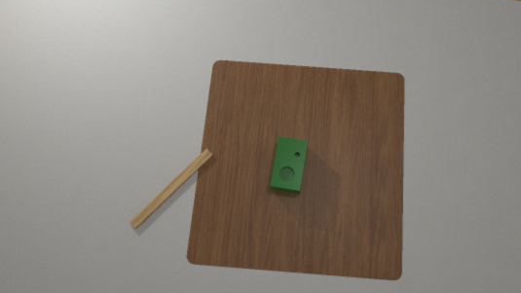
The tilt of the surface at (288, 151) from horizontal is 0 degrees.
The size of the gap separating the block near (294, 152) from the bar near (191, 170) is 0.100 m.
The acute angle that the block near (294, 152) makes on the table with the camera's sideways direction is 79 degrees.
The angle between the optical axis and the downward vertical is 14 degrees.
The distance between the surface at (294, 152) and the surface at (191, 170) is 0.164 m.
